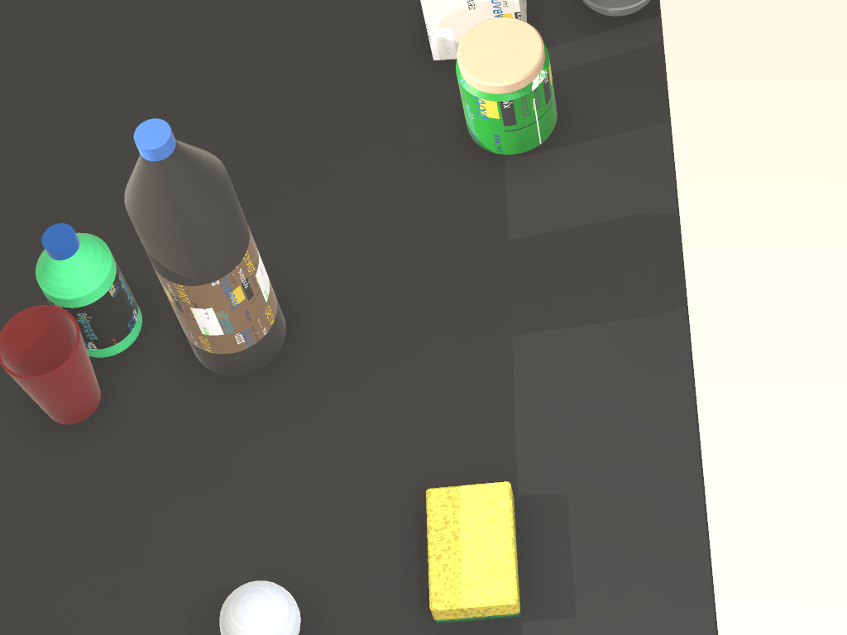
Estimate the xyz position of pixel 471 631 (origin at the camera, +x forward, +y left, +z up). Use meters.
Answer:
(1.650, -0.039, -0.259)

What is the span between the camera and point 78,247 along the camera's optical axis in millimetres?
1736

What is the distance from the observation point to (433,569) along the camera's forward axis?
1.650 meters

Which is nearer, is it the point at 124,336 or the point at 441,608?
the point at 441,608

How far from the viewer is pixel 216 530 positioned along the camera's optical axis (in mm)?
1731

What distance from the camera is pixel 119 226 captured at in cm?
191.3

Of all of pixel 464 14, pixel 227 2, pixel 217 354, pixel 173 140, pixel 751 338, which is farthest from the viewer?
pixel 751 338

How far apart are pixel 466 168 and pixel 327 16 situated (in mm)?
243

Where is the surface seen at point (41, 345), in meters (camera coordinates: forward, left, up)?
(1.787, 0.341, -0.025)

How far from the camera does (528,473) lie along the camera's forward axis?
171.7 centimetres

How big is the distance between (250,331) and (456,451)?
21.0 centimetres

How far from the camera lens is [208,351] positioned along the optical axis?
1.778 meters

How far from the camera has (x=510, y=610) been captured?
64.47 inches

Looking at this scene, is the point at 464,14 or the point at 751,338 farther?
the point at 751,338

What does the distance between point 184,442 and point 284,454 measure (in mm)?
93

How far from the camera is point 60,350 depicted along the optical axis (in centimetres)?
180.0

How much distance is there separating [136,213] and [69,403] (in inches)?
9.24
